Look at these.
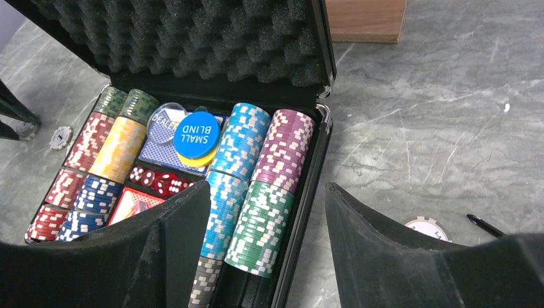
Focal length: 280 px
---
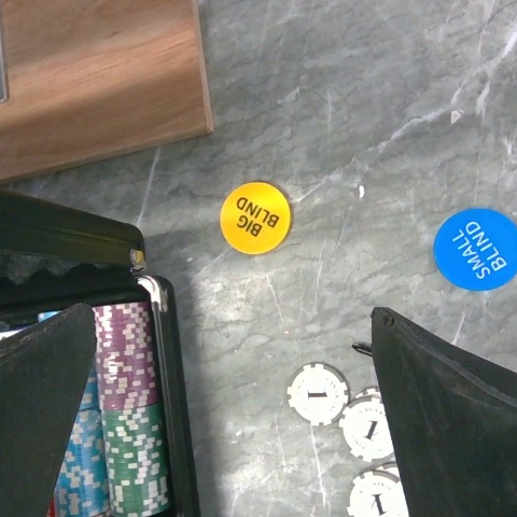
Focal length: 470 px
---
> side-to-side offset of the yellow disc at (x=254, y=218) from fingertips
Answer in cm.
right 0.9
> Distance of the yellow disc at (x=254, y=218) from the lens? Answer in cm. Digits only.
32.3
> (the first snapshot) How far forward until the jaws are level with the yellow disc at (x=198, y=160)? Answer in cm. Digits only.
8.5
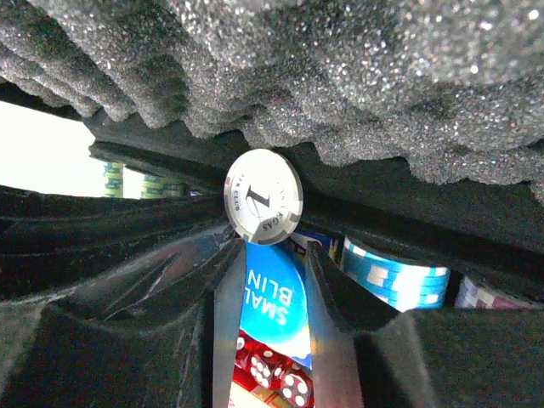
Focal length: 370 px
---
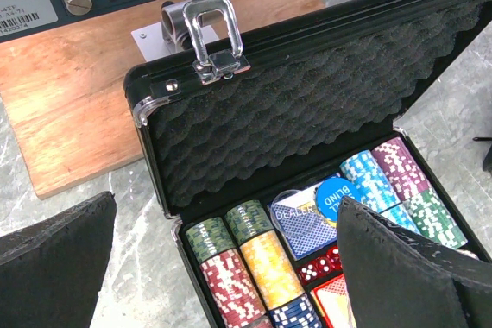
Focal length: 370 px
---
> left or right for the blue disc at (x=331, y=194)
right
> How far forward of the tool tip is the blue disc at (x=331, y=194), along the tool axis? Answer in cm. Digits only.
14.3
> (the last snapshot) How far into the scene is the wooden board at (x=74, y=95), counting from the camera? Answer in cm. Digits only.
44.1
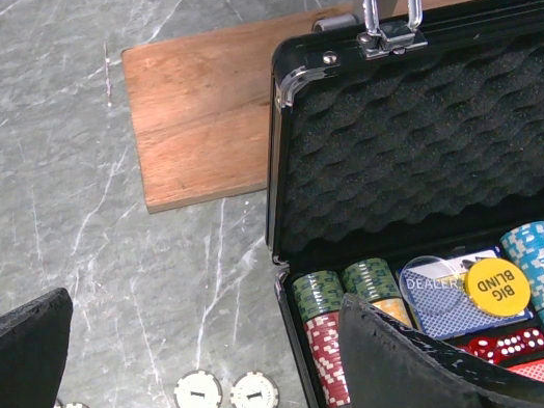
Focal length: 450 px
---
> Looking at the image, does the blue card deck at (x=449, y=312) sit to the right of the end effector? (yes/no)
Yes.
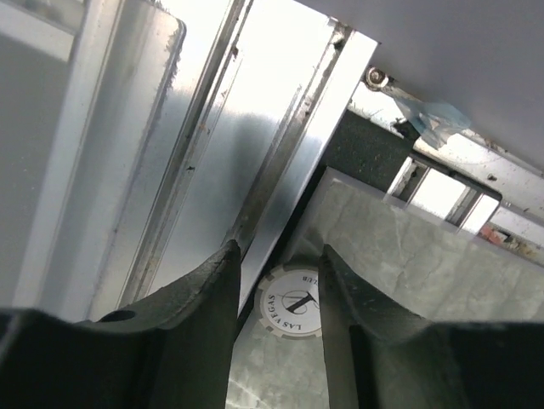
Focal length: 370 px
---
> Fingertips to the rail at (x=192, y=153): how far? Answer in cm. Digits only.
5.1
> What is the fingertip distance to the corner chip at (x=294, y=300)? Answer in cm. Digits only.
2.7
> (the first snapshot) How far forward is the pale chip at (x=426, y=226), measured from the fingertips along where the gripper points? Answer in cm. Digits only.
1.5
